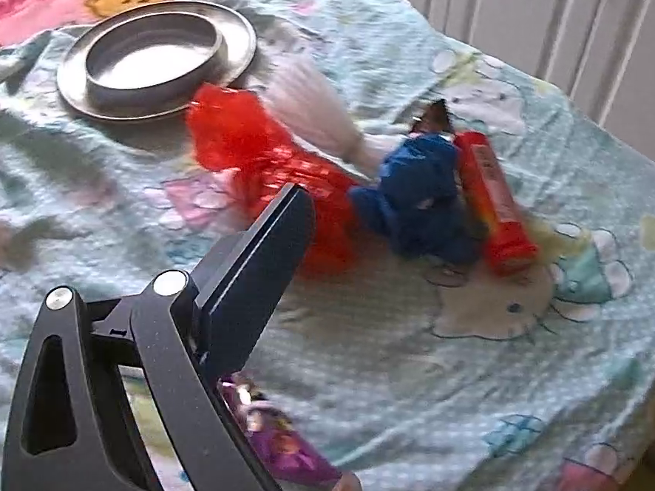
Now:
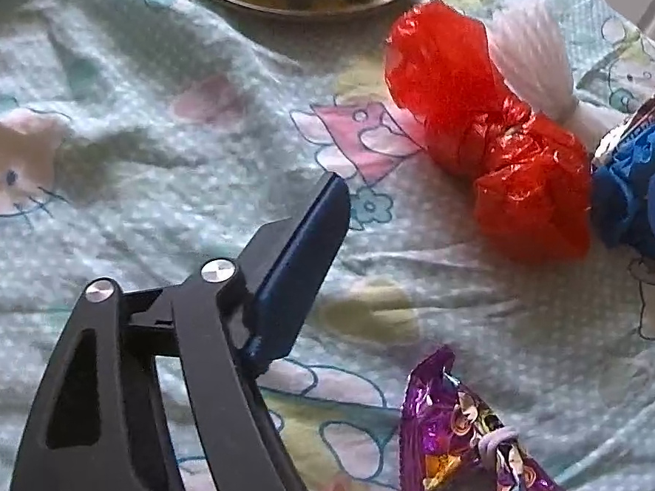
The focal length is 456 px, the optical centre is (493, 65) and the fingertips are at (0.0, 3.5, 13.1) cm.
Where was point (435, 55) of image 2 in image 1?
[217, 125]
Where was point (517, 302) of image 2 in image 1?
[306, 310]
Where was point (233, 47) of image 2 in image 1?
[104, 150]
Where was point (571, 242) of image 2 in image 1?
[335, 256]
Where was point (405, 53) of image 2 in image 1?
[197, 129]
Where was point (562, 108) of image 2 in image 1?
[347, 144]
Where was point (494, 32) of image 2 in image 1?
[268, 95]
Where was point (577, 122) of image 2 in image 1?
[362, 153]
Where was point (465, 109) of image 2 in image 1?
[247, 162]
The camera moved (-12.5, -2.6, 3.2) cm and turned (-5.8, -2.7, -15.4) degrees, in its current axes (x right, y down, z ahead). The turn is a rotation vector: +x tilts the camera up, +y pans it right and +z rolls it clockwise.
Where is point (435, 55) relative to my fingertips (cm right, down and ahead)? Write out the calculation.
In image 1: (217, 125)
Lens distortion: too large to triangulate
Depth by eye ≈ 19.9 cm
Right of the camera = (x − centre x) × depth / focal length = (435 − 493) × 19.9 / 456 = -2.5 cm
Down from the camera = (y − centre y) × depth / focal length = (55 − 65) × 19.9 / 456 = -0.4 cm
From the fingertips = (right, down, depth) − fingertips = (-2.5, -0.4, 19.9) − (0.0, 3.5, 13.1) = (-2.5, -3.9, 6.8) cm
Between the fingers? no
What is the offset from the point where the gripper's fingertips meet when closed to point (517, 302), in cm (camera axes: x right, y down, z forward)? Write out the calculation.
In image 1: (306, 310)
Lens distortion: too large to triangulate
Depth by eye ≈ 18.0 cm
Right of the camera ≈ 1.0 cm
Down from the camera ≈ 10.4 cm
From the fingertips = (right, down, depth) − fingertips = (1.0, 10.4, 18.0) − (0.0, 3.5, 13.1) = (1.0, 6.9, 4.9) cm
Between the fingers? no
